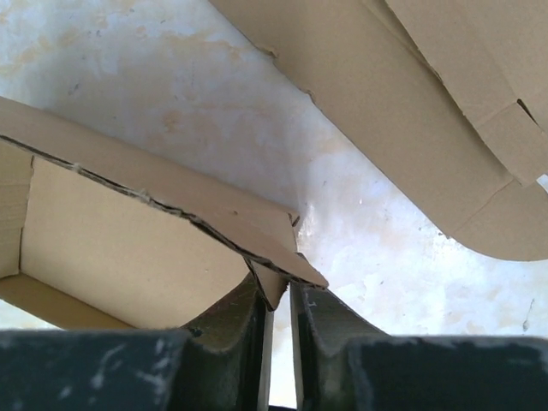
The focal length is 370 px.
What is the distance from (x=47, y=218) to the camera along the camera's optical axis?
0.283m

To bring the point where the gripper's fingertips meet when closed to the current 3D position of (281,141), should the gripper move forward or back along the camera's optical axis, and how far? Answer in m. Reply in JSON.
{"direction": "forward", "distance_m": 0.087}

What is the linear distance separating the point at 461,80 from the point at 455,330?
15.6 centimetres

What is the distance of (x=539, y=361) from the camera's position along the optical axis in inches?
1.23

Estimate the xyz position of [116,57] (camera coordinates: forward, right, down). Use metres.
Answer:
(0.248, -0.104, -0.097)

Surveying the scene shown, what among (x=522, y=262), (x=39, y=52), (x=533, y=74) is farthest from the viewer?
(x=39, y=52)

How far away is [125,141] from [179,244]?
0.261 ft

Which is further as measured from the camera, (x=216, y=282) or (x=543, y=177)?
(x=216, y=282)

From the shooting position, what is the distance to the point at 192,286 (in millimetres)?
269

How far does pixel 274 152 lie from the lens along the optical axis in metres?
0.238

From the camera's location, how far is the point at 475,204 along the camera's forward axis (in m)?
0.214

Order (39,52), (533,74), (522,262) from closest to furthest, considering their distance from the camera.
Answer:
(533,74) → (522,262) → (39,52)

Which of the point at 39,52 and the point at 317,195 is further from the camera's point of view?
the point at 39,52

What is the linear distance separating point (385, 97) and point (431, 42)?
36 millimetres

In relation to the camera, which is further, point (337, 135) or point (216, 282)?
point (216, 282)

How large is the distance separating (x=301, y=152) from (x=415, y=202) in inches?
3.01

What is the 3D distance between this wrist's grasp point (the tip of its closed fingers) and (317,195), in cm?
9.6

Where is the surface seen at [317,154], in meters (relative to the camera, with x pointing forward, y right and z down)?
(0.232, 0.027, -0.032)

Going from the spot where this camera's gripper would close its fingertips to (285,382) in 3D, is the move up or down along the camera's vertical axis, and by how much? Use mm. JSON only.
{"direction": "down", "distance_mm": 109}

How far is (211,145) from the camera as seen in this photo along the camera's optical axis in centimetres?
24.6

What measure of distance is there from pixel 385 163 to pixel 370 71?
54mm

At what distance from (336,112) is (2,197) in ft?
0.802

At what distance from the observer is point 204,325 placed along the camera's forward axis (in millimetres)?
78

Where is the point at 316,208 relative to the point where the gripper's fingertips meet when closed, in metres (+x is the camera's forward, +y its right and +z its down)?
(0.090, 0.024, -0.020)

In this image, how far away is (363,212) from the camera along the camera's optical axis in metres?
0.233

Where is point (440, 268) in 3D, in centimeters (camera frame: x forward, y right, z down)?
(22.9, 10.6, 4.0)

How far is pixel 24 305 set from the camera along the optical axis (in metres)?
0.283
